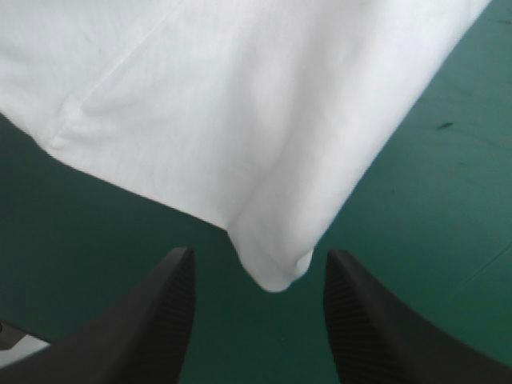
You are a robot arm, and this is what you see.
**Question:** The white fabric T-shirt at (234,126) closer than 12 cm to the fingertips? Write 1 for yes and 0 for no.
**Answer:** 1

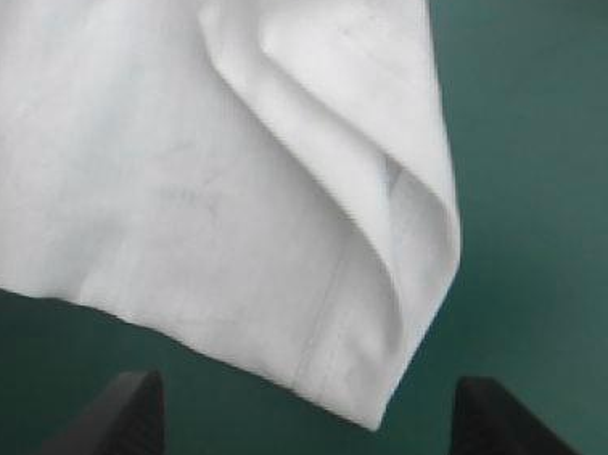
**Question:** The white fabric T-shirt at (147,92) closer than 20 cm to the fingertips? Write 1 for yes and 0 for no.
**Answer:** 1

